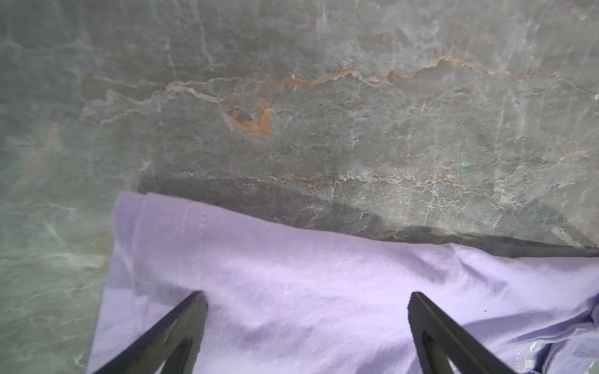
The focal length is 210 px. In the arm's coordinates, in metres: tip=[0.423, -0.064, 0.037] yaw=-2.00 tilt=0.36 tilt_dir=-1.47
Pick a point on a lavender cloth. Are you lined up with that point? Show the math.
Lavender cloth: at (327, 304)
Going straight down, the gripper lands at: (289, 266)
Offset right in the image ~ 0.021 m
Offset up in the image ~ -0.024 m
Image right, in the arm's axes = (cos(yaw), sin(yaw)) = (cos(-2.00), sin(-2.00)) = (-0.416, -0.909)
Image up, in the arm's axes = (-sin(yaw), cos(yaw)) = (0.909, -0.416)
Move = offset right * image right + offset up * image up = 0.021 * (-0.416, -0.909) + (-0.024) * (0.909, -0.416) = (-0.031, -0.009) m
Target = tip + move = (0.423, -0.064) + (-0.031, -0.009) = (0.392, -0.073) m
Length of the move = sqrt((-0.031)**2 + (-0.009)**2) = 0.032 m
Lined up (within 0.02 m)? 0.032 >= 0.02, so no
